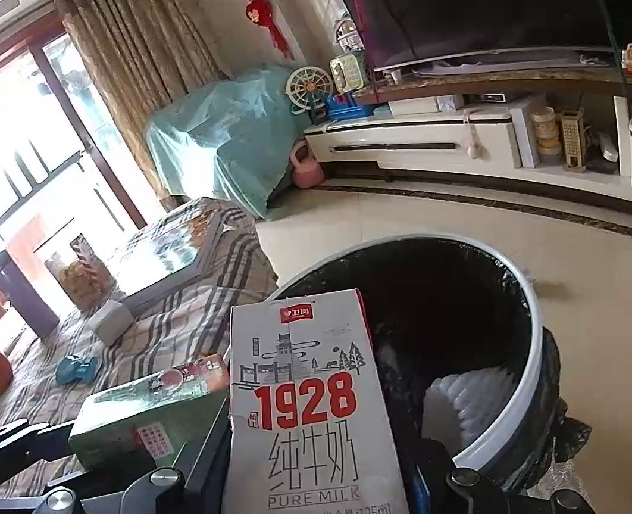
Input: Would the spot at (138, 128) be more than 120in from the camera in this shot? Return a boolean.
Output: false
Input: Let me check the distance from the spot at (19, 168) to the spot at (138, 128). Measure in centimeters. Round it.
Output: ~198cm
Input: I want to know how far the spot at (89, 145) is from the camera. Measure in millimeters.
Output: ~2248mm
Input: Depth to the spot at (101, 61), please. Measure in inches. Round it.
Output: ~78in
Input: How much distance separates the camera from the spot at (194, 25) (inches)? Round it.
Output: ~93in
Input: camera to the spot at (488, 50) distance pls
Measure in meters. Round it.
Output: ~1.08m
